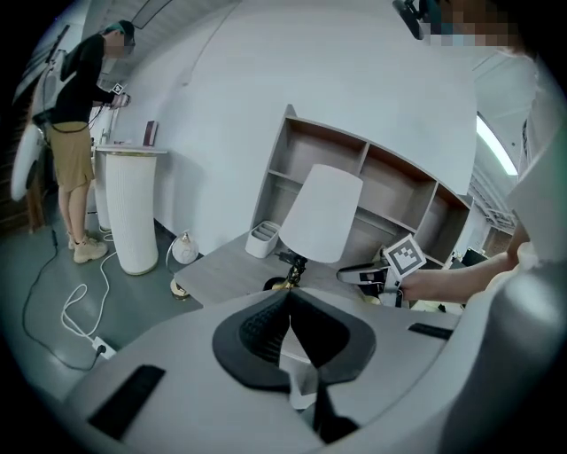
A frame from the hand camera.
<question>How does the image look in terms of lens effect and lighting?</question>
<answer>The room is evenly lit, and the picture has strong fisheye distortion with dark corners.</answer>
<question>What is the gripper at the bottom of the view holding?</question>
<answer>Nothing, it looks empty.</answer>
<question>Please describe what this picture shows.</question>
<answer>A fisheye view shows a black gripper in front of a desk with a white-shaded lamp and wooden shelves, while a person in a black top and tan shorts stands at the left and another person's arm reaches in from the right.</answer>
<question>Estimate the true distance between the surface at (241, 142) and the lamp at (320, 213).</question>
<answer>I get 61.5 centimeters.</answer>
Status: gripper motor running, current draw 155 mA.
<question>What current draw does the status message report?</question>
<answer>The reported current draw is 155 mA.</answer>
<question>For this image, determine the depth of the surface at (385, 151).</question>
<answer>Somewhere near 36.0 centimeters.</answer>
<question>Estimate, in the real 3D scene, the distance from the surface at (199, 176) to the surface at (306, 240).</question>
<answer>Just about 81.6 centimeters.</answer>
